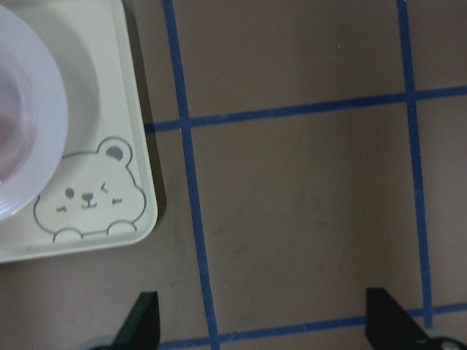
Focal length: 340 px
Q1. How far in front of the end effector tip, along its axis, is the white round plate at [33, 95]?
Options: 0.348 m | 0.193 m
A1. 0.193 m

Q2. Is the white round plate on the gripper's right or left side?
Options: left | right
A2. left

Q3. Am I supposed to move up or down in my camera frame to point at the white round plate?
Options: up | down
A3. up

